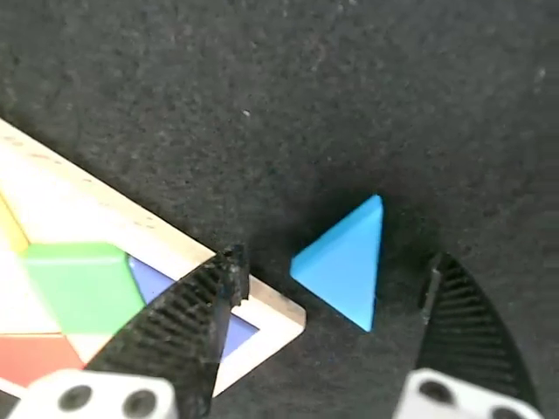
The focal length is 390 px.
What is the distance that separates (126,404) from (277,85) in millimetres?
76

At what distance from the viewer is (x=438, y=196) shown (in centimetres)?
11.1

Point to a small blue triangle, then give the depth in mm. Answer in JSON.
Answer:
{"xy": [344, 262], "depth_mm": 117}

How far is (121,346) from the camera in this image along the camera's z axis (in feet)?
0.288

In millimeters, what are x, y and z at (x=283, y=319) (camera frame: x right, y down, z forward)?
(-2, 37, 131)

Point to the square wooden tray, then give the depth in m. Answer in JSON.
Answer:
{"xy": [105, 202], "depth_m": 0.115}

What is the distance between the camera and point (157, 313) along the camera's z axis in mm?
97

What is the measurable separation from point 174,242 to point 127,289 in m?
0.024

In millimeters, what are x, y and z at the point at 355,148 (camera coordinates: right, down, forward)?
(18, -16, 105)

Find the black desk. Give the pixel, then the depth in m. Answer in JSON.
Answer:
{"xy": [393, 78], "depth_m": 0.095}

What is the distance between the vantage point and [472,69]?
0.093 metres

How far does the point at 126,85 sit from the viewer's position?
10.1 centimetres

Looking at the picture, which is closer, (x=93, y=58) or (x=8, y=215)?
(x=93, y=58)

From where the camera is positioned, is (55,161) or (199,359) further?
(55,161)

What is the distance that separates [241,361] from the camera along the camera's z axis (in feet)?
0.475

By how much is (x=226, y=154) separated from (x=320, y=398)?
113 mm

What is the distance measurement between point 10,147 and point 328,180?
0.088 meters

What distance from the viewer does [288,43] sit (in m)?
0.093

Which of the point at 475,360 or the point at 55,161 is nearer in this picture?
the point at 475,360

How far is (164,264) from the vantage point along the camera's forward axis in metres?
0.123
